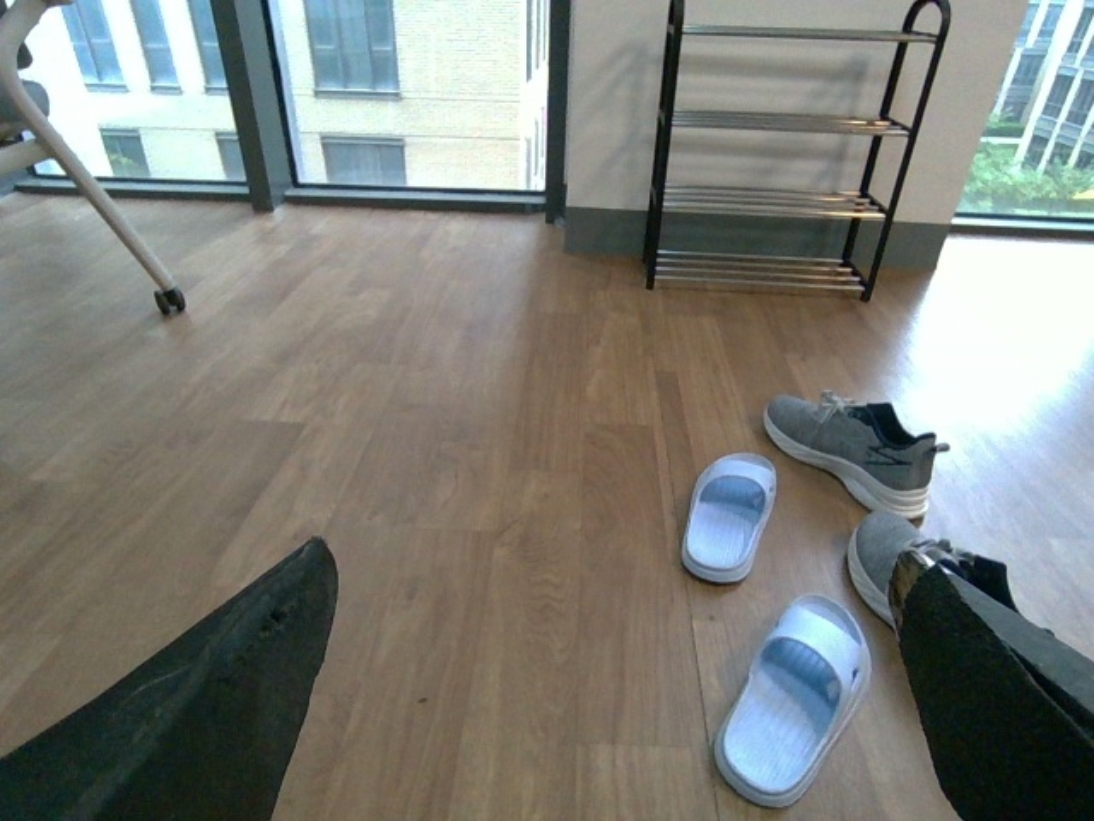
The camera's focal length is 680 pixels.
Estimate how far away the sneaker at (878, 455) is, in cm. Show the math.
True span ≈ 22.3 cm
Edge pixels: (791, 397), (927, 489)
Apparent span = √((927 - 791)² + (489 - 397)²) = 164 px
Distance = focal length × true span / apparent span = 680 × 22.3 / 164 = 92.5 cm
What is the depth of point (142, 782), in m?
0.060
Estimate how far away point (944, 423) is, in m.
1.048
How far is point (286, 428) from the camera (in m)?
1.002
